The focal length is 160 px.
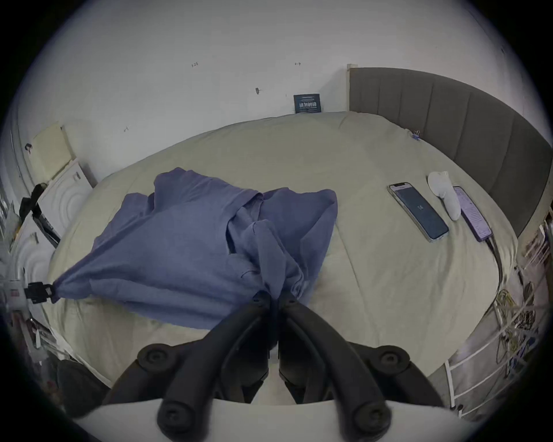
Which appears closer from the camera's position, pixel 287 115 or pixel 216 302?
pixel 216 302

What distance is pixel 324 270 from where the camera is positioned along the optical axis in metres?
0.20

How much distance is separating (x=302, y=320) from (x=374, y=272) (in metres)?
0.16

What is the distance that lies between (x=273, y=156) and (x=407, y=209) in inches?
13.42

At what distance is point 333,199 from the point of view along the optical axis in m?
0.23

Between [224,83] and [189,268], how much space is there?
41.51 inches

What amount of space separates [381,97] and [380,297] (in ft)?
2.81

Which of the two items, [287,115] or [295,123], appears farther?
[287,115]

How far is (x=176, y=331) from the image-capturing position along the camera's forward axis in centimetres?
15.3

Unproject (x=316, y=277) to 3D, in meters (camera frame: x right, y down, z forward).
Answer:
(0.045, 0.064, 0.174)

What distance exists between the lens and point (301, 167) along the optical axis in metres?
0.35

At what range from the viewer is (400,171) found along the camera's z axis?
30.7cm

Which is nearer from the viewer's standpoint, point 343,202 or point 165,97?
point 343,202

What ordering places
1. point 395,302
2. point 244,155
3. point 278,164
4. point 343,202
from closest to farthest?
1. point 395,302
2. point 343,202
3. point 278,164
4. point 244,155

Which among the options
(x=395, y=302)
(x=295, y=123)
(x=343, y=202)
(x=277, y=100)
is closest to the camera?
(x=395, y=302)

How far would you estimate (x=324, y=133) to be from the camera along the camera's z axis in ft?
1.65

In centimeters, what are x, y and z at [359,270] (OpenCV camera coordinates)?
(10.7, 6.4, 18.8)

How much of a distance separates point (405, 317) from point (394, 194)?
0.23m

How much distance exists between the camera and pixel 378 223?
231 mm

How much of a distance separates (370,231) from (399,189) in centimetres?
14.5

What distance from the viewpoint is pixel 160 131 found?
81.2 centimetres

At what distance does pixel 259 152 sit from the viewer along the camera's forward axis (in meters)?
0.45

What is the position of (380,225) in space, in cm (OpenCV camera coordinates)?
(16.6, 0.7, 22.8)
